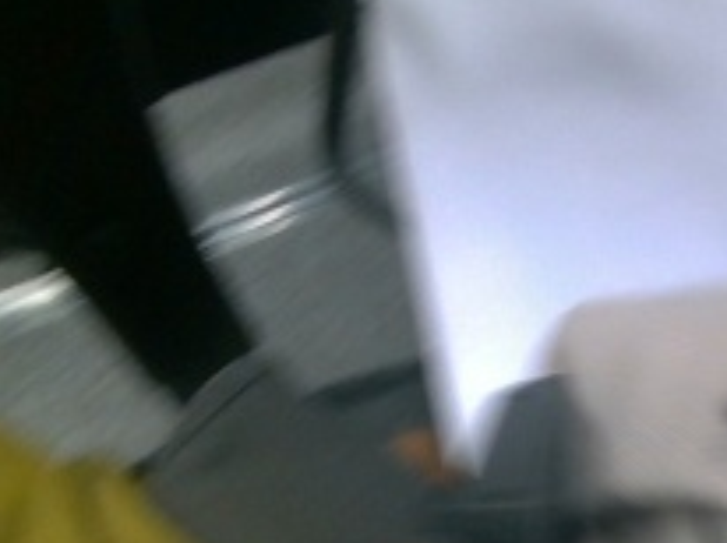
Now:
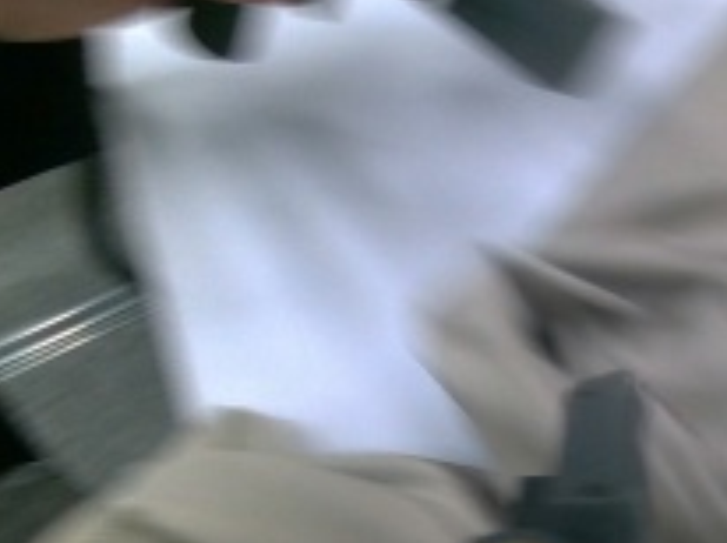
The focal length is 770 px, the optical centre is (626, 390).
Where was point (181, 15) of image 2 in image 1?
out of view
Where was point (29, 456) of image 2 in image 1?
[240, 331]
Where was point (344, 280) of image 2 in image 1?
[622, 187]
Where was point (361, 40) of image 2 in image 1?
out of view
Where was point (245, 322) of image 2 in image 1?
[504, 226]
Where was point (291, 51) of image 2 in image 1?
out of view
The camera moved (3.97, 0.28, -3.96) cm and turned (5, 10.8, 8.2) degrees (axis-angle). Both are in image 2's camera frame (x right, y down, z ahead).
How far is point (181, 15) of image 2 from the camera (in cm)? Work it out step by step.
Match in image 1: out of view, so can't triangulate
Depth by eye ≈ 23.8 cm
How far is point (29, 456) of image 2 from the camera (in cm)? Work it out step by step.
Match in image 1: (240, 331)
Lens distortion: small
Corrected for the turn = (240, 331) rotated by (-5, -10.8, -8.2) degrees = (37, 469)
Parallax in y = 469 − 456 = 13 px
Pixels from centre = 469 − 390 = 79 px
Depth = (focal length × move down − pixels from centre × move ahead) ÷ parallax = (770 × 0.28 − 79 × (-3.96)) ÷ 13 = (215.6 − (-312.84)) ÷ 13 = 528.44 ÷ 13 = 40.6 cm
